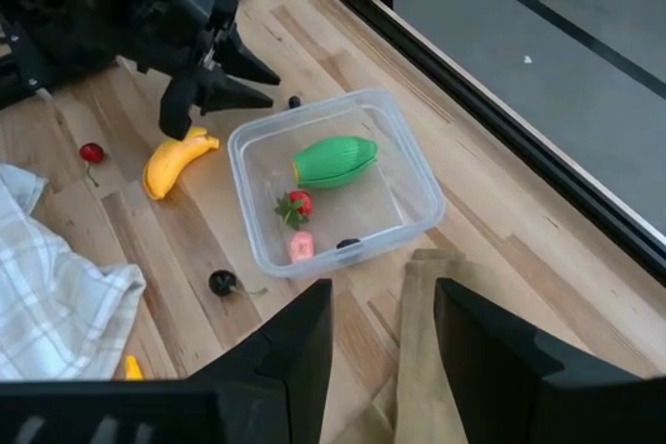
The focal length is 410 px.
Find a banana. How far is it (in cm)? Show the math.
Location: (174, 155)
Opposite edges: (144, 187), (207, 130)
Apparent size = √((207 - 144)² + (187 - 130)²) = 85 px
Actual size ≈ 9.3 cm
Distance = focal length × actual size / apparent size = 410 × 9.3 / 85 = 44.9 cm
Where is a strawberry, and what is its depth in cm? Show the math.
Location: (294, 208)
Opposite edges: (285, 194), (308, 221)
Apparent size = √((308 - 285)² + (221 - 194)²) = 35 px
Actual size ≈ 3.5 cm
Distance = focal length × actual size / apparent size = 410 × 3.5 / 35 = 41.0 cm
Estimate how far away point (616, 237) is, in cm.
38.9
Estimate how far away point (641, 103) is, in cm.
156.7
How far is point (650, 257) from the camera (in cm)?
37.2
